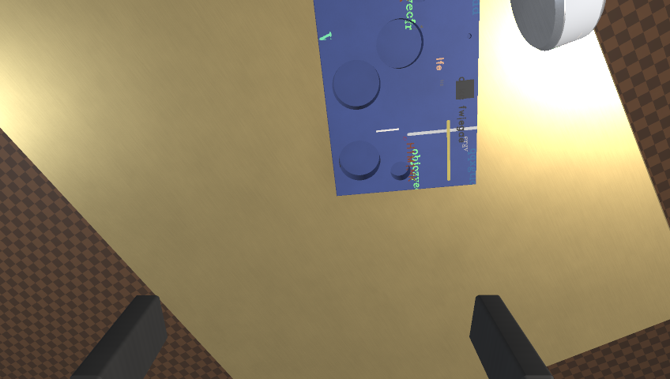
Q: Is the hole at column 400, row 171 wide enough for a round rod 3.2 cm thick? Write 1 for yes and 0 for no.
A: 0
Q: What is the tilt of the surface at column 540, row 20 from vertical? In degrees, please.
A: 0
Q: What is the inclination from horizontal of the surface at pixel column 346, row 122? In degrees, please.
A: 0
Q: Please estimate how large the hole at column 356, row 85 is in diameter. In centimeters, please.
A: 4.3
